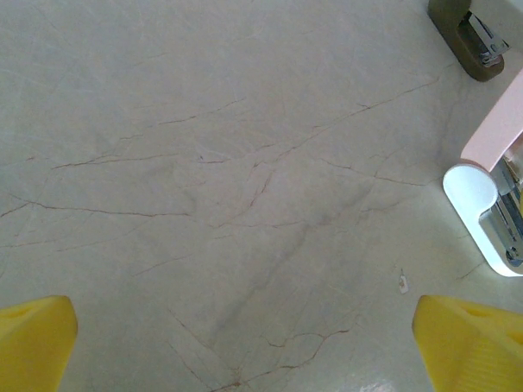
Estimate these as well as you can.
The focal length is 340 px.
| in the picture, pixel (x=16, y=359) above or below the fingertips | below |
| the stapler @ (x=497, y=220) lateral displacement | right by 0.126 m |
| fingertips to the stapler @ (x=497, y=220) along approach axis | 0.073 m |
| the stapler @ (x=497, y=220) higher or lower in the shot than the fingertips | higher |
